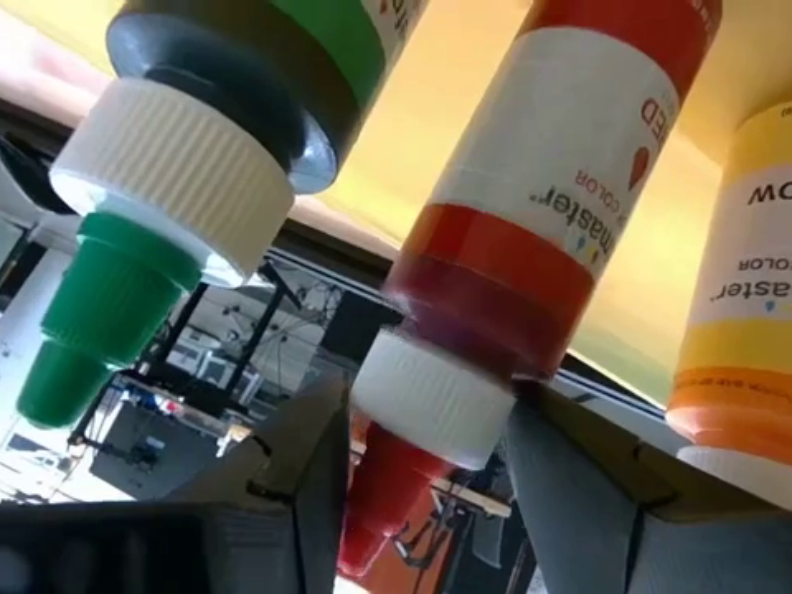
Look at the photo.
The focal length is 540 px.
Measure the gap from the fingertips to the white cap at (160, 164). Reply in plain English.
2.8 inches, roughly.
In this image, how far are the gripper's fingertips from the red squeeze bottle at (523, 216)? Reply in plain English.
1.7 inches, roughly.
